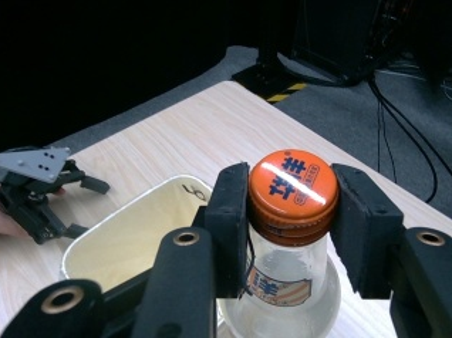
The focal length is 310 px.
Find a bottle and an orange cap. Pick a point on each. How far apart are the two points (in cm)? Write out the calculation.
Bottle: at (286, 267), depth ≈ 9.5 cm
Orange cap: at (293, 185), depth ≈ 8.9 cm
Difference in the image plane ≈ 2.6 cm
Depth difference = 9.5 − 8.9 = 0.6 cm
Straight-line distance = √(difference in the image plane² + depth difference²) = √(2.6² + 0.6²) = 2.7 cm
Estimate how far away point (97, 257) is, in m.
0.32
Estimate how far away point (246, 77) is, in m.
1.77
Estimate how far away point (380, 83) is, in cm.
182.7
